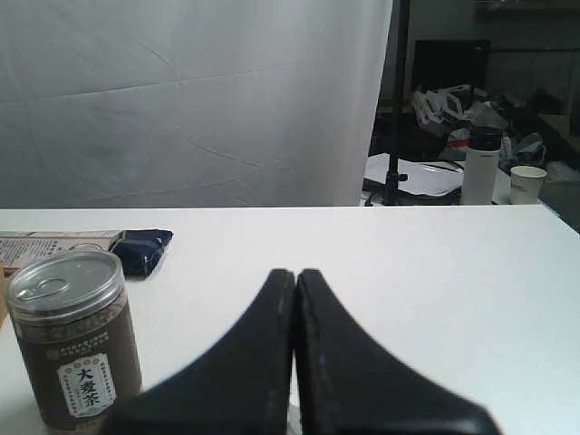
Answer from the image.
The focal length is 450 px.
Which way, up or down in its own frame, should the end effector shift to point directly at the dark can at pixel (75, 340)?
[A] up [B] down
B
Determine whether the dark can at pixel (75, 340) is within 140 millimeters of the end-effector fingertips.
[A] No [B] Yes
A
